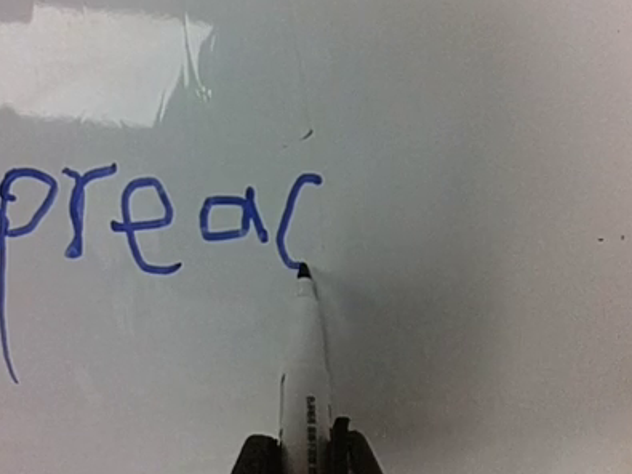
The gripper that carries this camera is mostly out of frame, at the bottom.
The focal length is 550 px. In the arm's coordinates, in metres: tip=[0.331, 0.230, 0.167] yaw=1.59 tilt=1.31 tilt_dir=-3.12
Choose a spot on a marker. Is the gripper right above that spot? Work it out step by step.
Marker: pixel (304, 423)
Going straight down, the gripper lands at: (313, 457)
Error right in the image ≈ -0.002 m
Error up in the image ≈ 0.004 m
Image right, in the arm's axes = (cos(yaw), sin(yaw)) = (cos(1.59), sin(1.59)) = (-0.019, 1.000)
Image up, in the arm's axes = (-sin(yaw), cos(yaw)) = (-1.000, -0.019)
Move = error right × image right + error up × image up = -0.002 × (-0.019, 1.000) + 0.004 × (-1.000, -0.019) = (-0.004, -0.002) m
Goal = tip + move = (0.331, 0.230) + (-0.004, -0.002) = (0.327, 0.228) m
Distance to move = √((-0.004)² + (-0.002)²) = 0.004 m
Lined up (within 0.02 m)? 0.004 < 0.02, so yes
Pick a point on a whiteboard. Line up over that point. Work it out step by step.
Whiteboard: pixel (394, 50)
Going straight down, the gripper lands at: (313, 457)
Error right in the image ≈ 0.021 m
Error up in the image ≈ 0.082 m
Image right, in the arm's axes = (cos(yaw), sin(yaw)) = (cos(1.59), sin(1.59)) = (-0.019, 1.000)
Image up, in the arm's axes = (-sin(yaw), cos(yaw)) = (-1.000, -0.019)
Move = error right × image right + error up × image up = 0.021 × (-0.019, 1.000) + 0.082 × (-1.000, -0.019) = (-0.082, 0.019) m
Goal = tip + move = (0.331, 0.230) + (-0.082, 0.019) = (0.249, 0.249) m
Distance to move = √((-0.082)² + 0.019²) = 0.084 m
Lined up before the move (within 0.02 m)? 0.084 ≥ 0.02, so no
